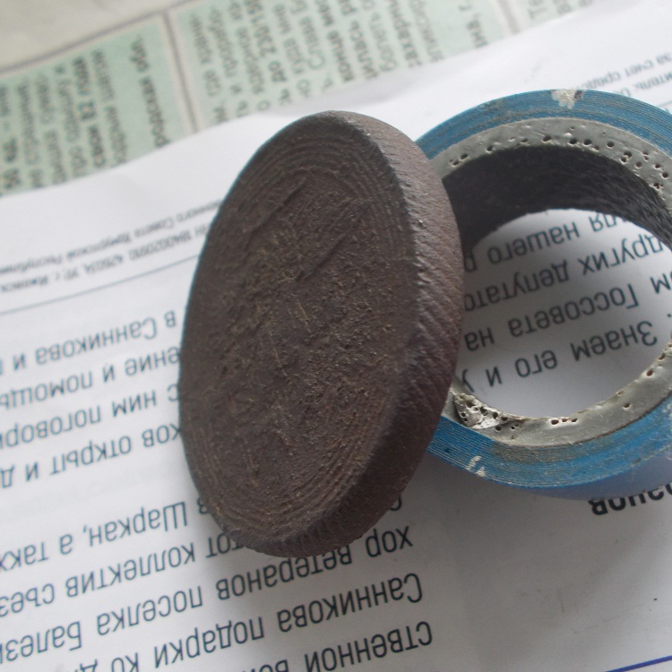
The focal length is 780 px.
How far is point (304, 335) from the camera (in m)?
0.08
